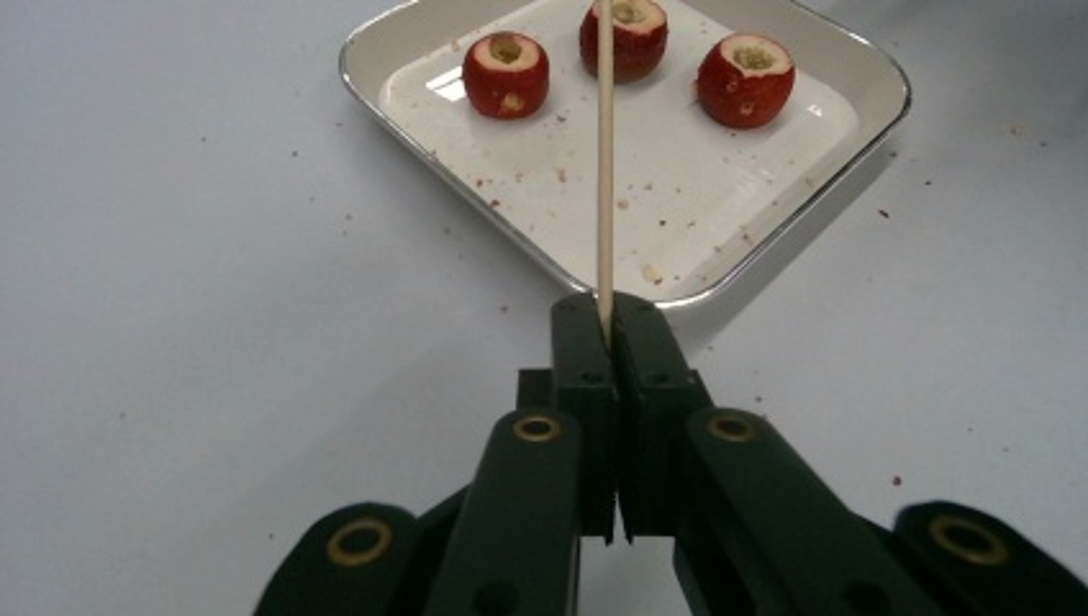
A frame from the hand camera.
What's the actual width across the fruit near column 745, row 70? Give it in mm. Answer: About 31 millimeters across.
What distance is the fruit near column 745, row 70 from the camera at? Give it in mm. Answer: Somewhere near 178 millimeters.
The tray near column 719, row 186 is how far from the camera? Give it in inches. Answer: About 7.0 inches.
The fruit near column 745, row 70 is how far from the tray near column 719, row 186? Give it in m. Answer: About 0.038 meters, straight-line.
